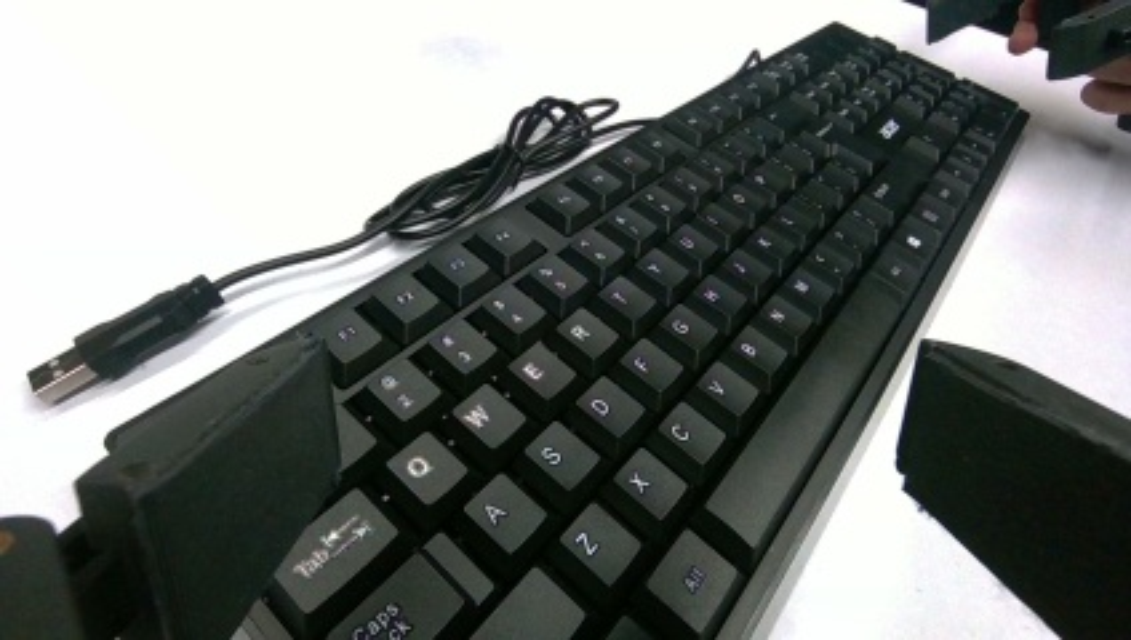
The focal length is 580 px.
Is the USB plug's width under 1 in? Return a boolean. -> True
